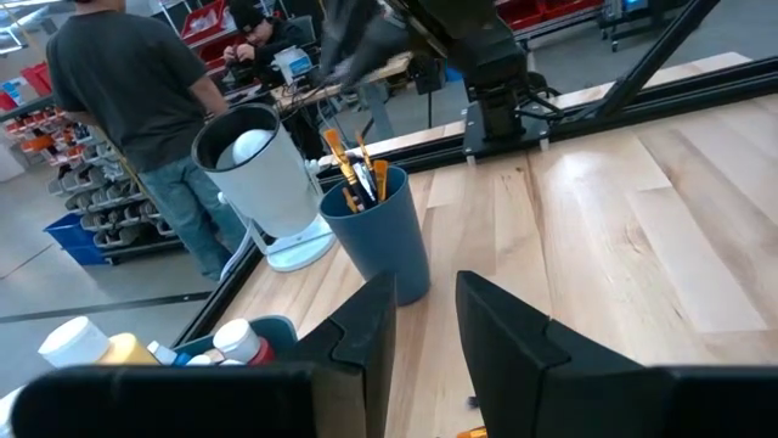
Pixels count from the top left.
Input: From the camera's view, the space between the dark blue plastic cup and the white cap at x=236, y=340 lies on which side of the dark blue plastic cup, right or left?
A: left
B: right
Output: A
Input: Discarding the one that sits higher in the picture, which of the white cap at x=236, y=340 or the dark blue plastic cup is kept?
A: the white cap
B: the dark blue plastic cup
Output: A
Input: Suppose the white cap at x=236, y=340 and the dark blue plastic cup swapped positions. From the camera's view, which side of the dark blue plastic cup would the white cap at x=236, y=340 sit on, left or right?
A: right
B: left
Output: A
